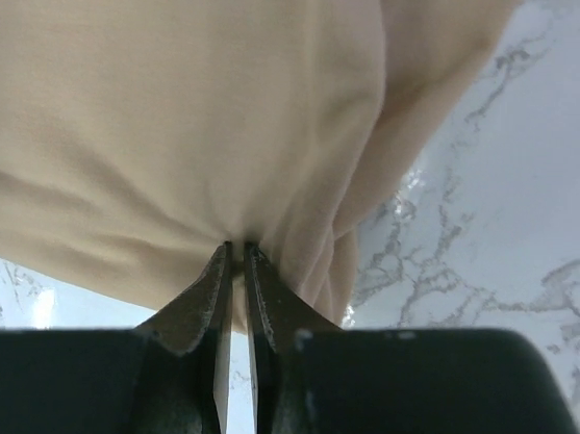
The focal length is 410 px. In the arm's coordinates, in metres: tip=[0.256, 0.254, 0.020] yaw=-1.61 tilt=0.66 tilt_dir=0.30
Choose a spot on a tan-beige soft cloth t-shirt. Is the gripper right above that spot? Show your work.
Tan-beige soft cloth t-shirt: pixel (129, 109)
Going straight down, the gripper lands at: (239, 255)
Offset right in the picture ≈ -0.037 m
Offset up in the picture ≈ 0.052 m
Picture right, in the arm's axes = (cos(yaw), sin(yaw)) = (cos(-1.61), sin(-1.61)) = (-0.039, -0.999)
Picture up, in the arm's axes = (-sin(yaw), cos(yaw)) = (0.999, -0.039)
Move = offset right · picture right + offset up · picture up = -0.037 · (-0.039, -0.999) + 0.052 · (0.999, -0.039) = (0.053, 0.035) m
Target = tip + move = (0.256, 0.254) + (0.053, 0.035) = (0.309, 0.289) m
Distance to move = √(0.053² + 0.035²) = 0.064 m
Lined up (within 0.02 m)? 0.064 ≥ 0.02, so no
